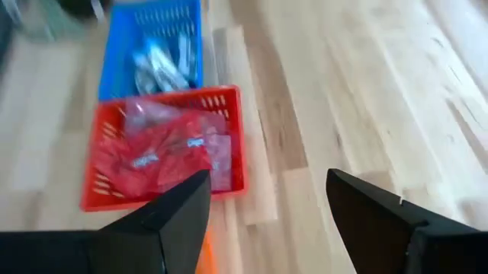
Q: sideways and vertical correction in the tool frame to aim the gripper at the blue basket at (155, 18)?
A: Left by 14.2 centimeters and up by 9.1 centimeters.
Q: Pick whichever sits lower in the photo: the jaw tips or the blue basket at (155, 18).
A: The jaw tips.
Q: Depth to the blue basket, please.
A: 34.2 centimeters.
